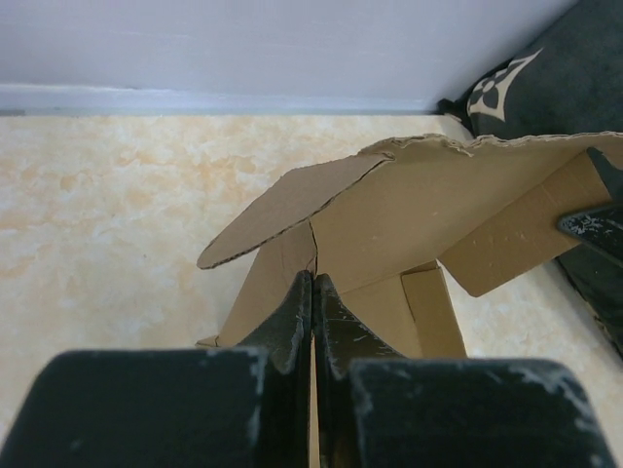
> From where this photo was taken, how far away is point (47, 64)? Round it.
0.42 m.
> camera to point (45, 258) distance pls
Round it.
0.38 m.
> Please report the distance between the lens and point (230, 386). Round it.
0.03 m.
